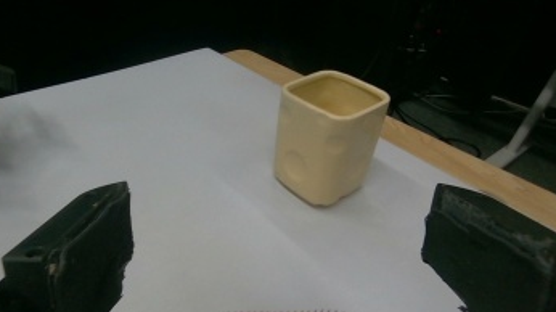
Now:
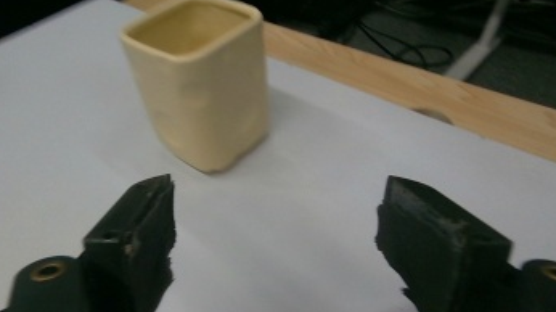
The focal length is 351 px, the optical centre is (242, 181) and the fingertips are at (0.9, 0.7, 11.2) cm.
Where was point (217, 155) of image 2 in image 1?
[331, 193]
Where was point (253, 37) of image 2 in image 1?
[381, 113]
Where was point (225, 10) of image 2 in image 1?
[357, 88]
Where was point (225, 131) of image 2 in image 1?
[342, 176]
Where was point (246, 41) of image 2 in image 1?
[378, 114]
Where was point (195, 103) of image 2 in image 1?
[333, 151]
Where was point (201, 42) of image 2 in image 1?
[333, 106]
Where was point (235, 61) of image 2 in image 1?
[368, 127]
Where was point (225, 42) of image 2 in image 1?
[367, 112]
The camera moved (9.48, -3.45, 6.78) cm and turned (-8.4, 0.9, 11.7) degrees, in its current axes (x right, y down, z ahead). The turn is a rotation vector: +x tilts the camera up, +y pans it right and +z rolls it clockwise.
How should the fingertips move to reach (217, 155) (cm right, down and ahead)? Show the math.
Same point in image 1: (331, 193)
Lens distortion: small
With the camera's turn undone = (331, 193) rotated by (8.4, -0.9, -11.7) degrees = (321, 124)
Disparity in x = 321 - 217 = 104 px
Pixels from centre = 321 - 242 = 79 px
Depth = (focal length * move right - pixels from centre * move ahead) / disparity = (351 * 9.48 - 79 * 6.78) / 104 = (3327.48 - 535.62) / 104 = 2791.86 / 104 = 26.8 cm
Right of the camera = (x - centre x) * depth / focal length = (217 - 242) * 26.8 / 351 = -1.9 cm
Down from the camera = (y - centre y) * depth / focal length = (155 - 181) * 26.8 / 351 = -2.0 cm
From the fingertips = (right, down, depth) - fingertips = (-1.9, -2.0, 26.8) - (0.9, 0.7, 11.2) = (-2.8, -2.7, 15.6) cm
Between the fingers? no
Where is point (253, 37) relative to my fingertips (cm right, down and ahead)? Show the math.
Same point in image 1: (381, 113)
Lens distortion: small
With the camera's turn undone = (381, 113) rotated by (8.4, -0.9, -11.7) degrees = (358, 31)
Disparity in x = 358 - 253 = 105 px
Pixels from centre = 358 - 242 = 116 px
Depth = (focal length * move right - pixels from centre * move ahead) / disparity = (351 * 9.48 - 116 * 6.78) / 105 = (3327.48 - 786.48) / 105 = 2541 / 105 = 24.2 cm
Right of the camera = (x - centre x) * depth / focal length = (253 - 242) * 24.2 / 351 = 0.8 cm
Down from the camera = (y - centre y) * depth / focal length = (37 - 181) * 24.2 / 351 = -9.9 cm
From the fingertips = (right, down, depth) - fingertips = (0.8, -9.9, 24.2) - (0.9, 0.7, 11.2) = (-0.1, -10.6, 13.0) cm
Between the fingers? no
